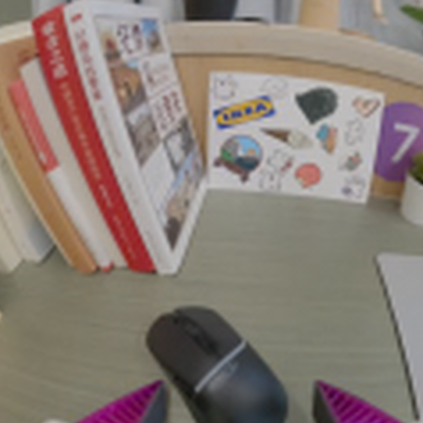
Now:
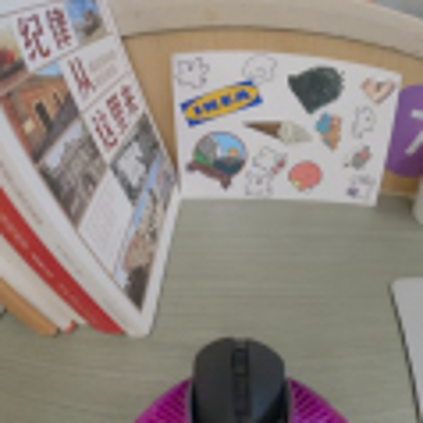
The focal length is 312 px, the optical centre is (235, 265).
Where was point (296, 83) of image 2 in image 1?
[302, 100]
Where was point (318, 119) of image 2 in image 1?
[318, 129]
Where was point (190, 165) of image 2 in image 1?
[216, 161]
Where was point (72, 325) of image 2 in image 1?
[111, 265]
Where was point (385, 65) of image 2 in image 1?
[371, 86]
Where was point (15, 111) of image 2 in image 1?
[115, 81]
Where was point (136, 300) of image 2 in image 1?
[171, 241]
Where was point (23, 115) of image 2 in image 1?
[119, 84]
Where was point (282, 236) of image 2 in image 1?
[287, 218]
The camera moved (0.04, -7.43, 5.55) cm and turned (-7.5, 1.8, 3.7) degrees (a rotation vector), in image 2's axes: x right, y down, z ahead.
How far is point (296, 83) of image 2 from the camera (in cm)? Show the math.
Match in image 1: (302, 100)
Lens distortion: too large to triangulate
Depth by eye ≈ 23.0 cm
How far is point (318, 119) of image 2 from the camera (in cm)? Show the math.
Match in image 1: (318, 129)
Lens distortion: too large to triangulate
Depth by eye ≈ 25.1 cm
